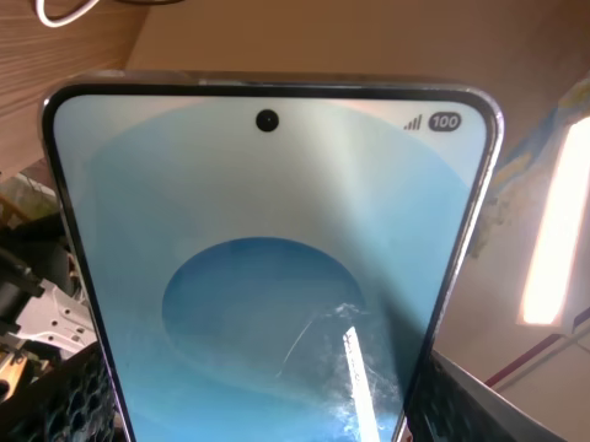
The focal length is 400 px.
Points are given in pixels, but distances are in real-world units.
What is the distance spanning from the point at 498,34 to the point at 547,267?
1.695 m

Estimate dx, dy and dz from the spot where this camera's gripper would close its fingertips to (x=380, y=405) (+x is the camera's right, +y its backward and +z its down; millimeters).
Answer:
(29, -3, 11)

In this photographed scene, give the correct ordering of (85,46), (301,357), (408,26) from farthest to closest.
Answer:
(408,26) > (85,46) > (301,357)

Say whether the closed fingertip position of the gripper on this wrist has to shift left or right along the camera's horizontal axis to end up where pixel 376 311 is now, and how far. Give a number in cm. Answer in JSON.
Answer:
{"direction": "right", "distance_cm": 2.5}

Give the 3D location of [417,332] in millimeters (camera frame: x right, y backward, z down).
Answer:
(26, -87, 24)

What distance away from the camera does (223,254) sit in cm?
7.6

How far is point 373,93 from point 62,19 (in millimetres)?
579

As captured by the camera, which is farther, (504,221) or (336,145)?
(504,221)

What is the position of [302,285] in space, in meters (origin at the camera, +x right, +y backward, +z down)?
(0.001, -0.080, 0.013)

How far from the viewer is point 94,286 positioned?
7.8 centimetres

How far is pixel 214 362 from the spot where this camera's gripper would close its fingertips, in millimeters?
11

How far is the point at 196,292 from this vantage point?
8.0 cm

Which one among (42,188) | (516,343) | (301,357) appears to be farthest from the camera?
(516,343)

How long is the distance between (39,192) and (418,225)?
2.262 m

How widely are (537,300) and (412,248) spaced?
7.909 feet

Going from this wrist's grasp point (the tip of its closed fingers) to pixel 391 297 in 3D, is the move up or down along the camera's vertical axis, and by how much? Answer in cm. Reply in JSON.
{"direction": "up", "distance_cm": 1.8}

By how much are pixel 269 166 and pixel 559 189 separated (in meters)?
2.484

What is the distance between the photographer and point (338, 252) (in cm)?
7.7

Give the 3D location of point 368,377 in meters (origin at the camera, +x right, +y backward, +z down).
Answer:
(0.017, -0.093, 0.036)

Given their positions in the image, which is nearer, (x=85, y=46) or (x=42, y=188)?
(x=85, y=46)

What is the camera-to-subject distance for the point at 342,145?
2.66 inches

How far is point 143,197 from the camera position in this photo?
0.070 metres

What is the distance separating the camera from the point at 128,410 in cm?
9.4

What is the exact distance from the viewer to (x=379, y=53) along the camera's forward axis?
0.808 meters

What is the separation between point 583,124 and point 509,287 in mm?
1020

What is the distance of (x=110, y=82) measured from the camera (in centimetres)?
6.1
